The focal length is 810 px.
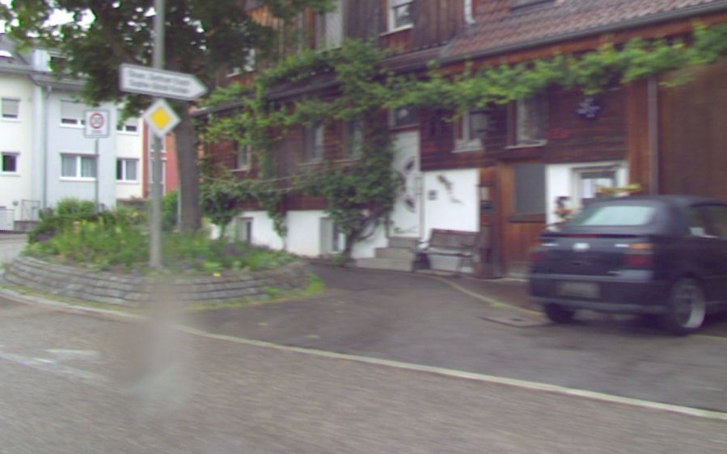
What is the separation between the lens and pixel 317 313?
9.76 meters

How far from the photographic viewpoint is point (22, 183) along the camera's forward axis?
43.6 metres

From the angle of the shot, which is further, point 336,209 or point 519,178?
point 336,209

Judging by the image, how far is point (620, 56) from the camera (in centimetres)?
1137

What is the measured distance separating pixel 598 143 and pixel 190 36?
7.24 meters

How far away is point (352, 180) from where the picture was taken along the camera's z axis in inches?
646

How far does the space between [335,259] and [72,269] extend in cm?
649

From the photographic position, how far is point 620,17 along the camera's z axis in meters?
11.9

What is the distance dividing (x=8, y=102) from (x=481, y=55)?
118ft

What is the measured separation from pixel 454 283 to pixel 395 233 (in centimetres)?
333

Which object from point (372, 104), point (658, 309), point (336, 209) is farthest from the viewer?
point (336, 209)

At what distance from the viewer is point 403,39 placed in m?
16.0

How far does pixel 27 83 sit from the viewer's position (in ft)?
143

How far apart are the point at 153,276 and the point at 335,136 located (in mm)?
7756

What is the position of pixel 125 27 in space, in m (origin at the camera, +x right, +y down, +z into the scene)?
(-4.06, -3.33, 13.92)

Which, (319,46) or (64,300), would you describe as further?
(319,46)

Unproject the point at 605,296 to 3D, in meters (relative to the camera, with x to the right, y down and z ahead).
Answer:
(2.37, 0.66, 7.81)

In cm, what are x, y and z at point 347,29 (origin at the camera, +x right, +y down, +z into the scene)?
(-35, -419, 1746)

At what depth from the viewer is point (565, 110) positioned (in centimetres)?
1286

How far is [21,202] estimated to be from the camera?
43.6 m

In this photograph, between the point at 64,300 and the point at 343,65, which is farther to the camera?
the point at 343,65

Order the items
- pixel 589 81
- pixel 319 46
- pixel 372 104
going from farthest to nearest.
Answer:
pixel 319 46 → pixel 372 104 → pixel 589 81

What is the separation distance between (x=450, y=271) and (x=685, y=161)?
15.7ft
